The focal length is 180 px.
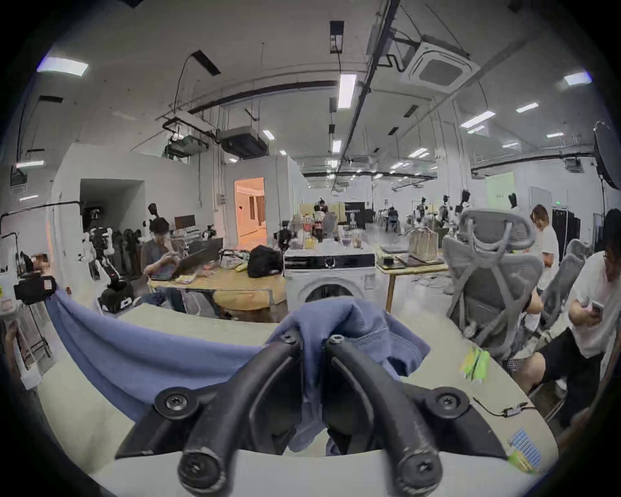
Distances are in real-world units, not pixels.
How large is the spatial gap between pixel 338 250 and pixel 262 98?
629.1cm

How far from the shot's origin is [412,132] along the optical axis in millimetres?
5806

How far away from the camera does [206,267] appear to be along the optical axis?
47.78 inches

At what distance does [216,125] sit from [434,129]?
733.1cm

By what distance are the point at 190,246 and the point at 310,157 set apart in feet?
24.712

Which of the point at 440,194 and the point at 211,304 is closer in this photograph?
the point at 211,304

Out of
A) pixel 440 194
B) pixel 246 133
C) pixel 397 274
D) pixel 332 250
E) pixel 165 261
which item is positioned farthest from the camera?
pixel 440 194

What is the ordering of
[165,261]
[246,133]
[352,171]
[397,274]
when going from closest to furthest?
1. [397,274]
2. [165,261]
3. [246,133]
4. [352,171]

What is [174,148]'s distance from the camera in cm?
390.0

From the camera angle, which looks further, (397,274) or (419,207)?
(419,207)

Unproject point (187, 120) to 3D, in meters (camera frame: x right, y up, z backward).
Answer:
(-2.642, 2.758, -2.709)

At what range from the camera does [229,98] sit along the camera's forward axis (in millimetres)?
2721

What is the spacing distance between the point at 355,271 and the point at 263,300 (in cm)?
75.6

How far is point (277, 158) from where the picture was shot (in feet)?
18.510

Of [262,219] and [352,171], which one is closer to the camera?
[262,219]

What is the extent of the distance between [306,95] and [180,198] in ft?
17.181

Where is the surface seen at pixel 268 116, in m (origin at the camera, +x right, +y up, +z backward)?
(-1.594, 5.061, -5.735)

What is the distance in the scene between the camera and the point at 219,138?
4138mm

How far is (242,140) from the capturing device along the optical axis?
171.64 inches

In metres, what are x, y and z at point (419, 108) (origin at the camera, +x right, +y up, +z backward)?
(4.251, 5.468, -4.916)

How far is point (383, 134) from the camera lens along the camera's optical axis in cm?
721.8

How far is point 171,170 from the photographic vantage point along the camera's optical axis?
4.106m

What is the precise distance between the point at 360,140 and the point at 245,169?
5.251 metres
